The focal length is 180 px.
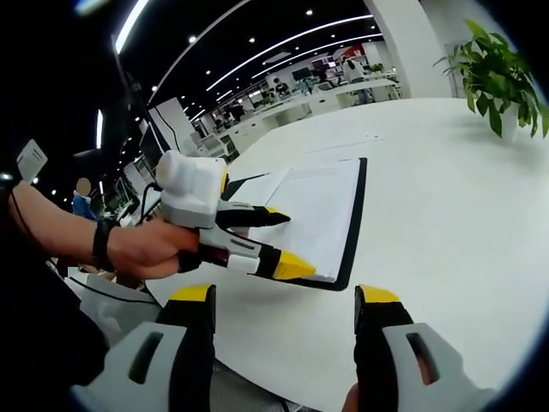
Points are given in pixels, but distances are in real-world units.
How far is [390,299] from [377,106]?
97.5cm

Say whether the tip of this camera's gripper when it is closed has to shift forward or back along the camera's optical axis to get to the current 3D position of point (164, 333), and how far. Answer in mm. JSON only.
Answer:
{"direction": "back", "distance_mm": 81}

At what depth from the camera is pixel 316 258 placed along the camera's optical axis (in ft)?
0.745

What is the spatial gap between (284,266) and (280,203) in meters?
0.196

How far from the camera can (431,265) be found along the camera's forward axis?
0.492 ft

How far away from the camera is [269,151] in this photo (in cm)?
75.9

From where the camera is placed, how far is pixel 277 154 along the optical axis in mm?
684

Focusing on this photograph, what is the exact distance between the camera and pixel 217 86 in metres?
4.466

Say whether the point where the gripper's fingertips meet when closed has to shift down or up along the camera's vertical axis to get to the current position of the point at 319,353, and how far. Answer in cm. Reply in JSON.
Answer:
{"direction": "down", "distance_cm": 8.4}

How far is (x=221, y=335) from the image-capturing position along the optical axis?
0.647 ft

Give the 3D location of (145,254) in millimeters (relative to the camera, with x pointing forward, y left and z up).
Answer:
(158, 153, -50)

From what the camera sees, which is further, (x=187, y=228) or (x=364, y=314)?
(x=187, y=228)

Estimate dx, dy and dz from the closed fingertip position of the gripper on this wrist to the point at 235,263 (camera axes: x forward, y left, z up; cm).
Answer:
(5.2, 5.1, 0.7)

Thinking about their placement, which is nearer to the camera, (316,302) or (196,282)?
(316,302)

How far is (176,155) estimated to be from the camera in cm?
14.5

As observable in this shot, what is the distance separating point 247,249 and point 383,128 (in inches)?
22.52

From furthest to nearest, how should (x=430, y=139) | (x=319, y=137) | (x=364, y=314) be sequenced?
1. (x=319, y=137)
2. (x=430, y=139)
3. (x=364, y=314)

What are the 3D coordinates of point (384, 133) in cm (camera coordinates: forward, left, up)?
(45.3, -31.5, 23.4)

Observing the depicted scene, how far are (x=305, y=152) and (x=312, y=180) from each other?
0.223 m

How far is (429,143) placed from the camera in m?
0.318

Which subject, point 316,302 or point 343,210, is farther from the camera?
point 343,210

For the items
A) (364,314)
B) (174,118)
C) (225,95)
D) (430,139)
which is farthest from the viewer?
(225,95)

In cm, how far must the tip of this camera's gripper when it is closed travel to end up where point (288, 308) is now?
9.4

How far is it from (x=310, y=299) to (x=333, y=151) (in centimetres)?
42.0

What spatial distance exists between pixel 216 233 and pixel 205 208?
0.032 meters

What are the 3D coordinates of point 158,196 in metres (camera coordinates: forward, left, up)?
(0.558, 0.453, 0.049)

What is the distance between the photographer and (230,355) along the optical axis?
168 mm
